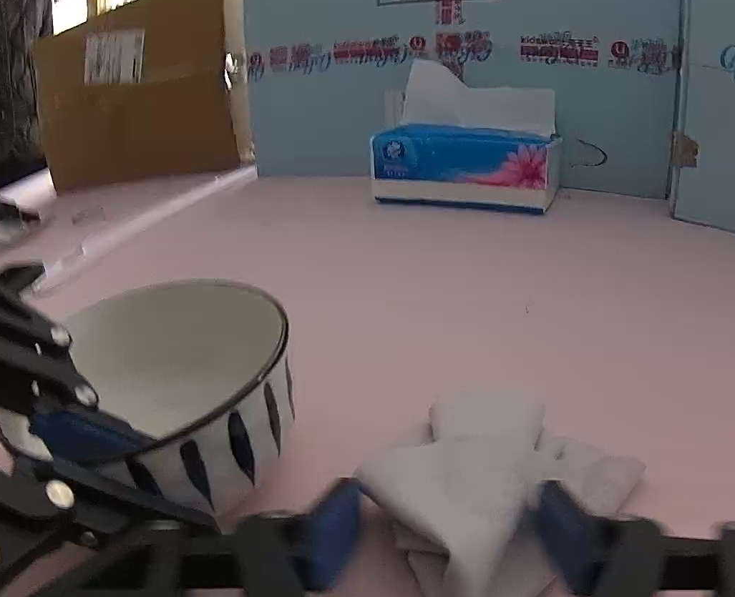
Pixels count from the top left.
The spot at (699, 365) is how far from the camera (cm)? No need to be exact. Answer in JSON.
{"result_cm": 21}

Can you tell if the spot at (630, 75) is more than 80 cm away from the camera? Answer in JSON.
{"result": false}

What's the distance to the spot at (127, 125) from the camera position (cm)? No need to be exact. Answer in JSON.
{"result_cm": 72}

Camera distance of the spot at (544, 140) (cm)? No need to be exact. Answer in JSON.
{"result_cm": 40}

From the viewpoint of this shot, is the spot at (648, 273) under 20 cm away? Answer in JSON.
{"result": false}

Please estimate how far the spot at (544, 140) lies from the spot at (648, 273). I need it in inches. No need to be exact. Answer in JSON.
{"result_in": 6}

